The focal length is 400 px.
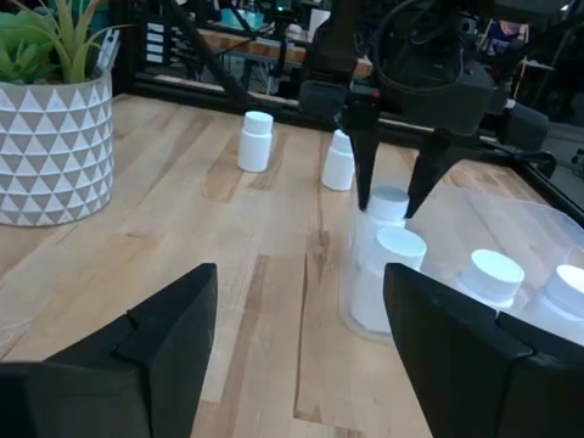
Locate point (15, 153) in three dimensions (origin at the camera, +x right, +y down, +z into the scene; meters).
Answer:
(-0.218, -0.051, 0.298)

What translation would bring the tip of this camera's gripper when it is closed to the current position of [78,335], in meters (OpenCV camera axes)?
(-0.145, 0.058, 0.142)

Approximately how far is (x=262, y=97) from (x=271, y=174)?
0.985ft

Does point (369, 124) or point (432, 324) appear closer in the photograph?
point (432, 324)

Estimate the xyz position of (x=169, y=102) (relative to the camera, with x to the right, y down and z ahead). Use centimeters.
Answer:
(-23.1, -21.9, 73.2)

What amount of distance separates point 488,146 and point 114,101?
27.19 inches

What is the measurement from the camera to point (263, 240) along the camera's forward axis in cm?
39.1

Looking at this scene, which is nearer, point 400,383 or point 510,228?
point 400,383

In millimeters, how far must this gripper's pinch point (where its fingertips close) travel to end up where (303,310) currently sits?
212

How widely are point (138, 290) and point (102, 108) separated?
0.530 feet

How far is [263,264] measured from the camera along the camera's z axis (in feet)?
1.17

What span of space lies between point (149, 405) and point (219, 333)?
22.5 cm

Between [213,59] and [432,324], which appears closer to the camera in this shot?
[432,324]

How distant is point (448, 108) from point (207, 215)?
0.25 meters

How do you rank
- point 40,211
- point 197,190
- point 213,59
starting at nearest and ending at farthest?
1. point 40,211
2. point 197,190
3. point 213,59

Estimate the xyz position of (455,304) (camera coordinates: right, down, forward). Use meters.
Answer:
(0.032, 0.017, 0.080)

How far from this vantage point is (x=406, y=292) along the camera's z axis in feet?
0.30

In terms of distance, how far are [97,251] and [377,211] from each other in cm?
23.7

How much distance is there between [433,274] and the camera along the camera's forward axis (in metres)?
0.40

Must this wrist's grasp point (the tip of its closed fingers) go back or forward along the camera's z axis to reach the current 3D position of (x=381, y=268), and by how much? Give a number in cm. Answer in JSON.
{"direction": "forward", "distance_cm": 16.4}

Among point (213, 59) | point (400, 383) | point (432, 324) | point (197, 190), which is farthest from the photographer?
point (213, 59)

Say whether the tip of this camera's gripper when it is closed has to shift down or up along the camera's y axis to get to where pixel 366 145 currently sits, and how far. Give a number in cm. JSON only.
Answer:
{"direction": "up", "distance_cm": 7.4}

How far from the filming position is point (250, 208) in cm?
44.2

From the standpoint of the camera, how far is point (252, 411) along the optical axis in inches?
9.12

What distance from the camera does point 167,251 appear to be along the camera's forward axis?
0.35m

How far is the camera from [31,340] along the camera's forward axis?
9.47 inches

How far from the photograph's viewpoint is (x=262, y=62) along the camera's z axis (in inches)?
67.57
